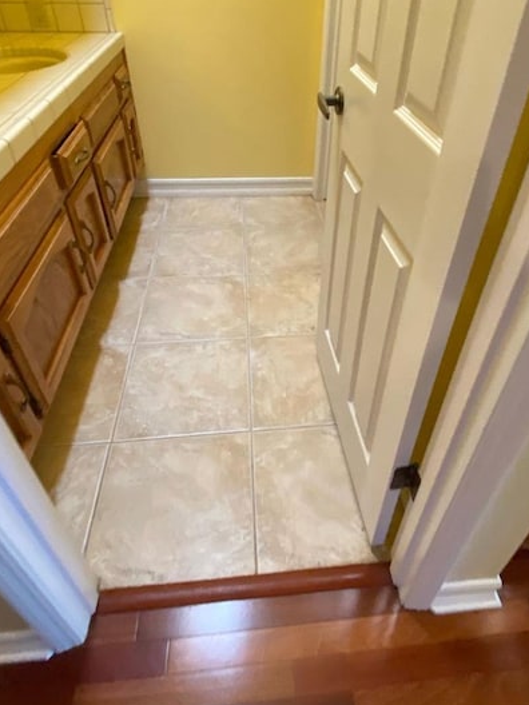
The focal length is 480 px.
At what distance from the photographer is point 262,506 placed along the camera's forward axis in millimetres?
1348

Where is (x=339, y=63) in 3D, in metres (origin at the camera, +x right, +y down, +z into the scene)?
(0.18, -0.71, 1.08)

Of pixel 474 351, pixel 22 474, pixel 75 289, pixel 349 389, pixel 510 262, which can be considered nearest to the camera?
pixel 510 262

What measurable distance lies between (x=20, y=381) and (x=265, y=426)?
0.69 meters

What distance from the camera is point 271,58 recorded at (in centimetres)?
219

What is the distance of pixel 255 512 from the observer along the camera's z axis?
134 centimetres

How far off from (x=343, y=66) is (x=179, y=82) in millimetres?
1522

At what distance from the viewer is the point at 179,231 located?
239cm

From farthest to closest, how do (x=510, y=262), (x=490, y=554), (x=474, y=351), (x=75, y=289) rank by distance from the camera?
(x=75, y=289), (x=490, y=554), (x=474, y=351), (x=510, y=262)

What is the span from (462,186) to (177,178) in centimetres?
229

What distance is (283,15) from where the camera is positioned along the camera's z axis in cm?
207

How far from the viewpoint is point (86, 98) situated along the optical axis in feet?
5.42

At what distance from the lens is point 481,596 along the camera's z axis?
1160mm

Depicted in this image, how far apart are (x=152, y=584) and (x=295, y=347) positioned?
34.6 inches

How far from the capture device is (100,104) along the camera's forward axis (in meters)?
1.77

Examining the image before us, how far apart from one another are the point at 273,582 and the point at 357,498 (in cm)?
31

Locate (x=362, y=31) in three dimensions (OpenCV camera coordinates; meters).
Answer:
(0.20, -0.66, 0.89)

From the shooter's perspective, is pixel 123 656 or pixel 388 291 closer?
pixel 388 291

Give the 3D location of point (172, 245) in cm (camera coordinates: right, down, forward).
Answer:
(-43, -53, 230)

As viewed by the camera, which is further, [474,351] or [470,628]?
[470,628]

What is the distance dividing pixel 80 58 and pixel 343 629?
197 cm

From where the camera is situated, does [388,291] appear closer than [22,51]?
Yes

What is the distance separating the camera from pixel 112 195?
1966mm
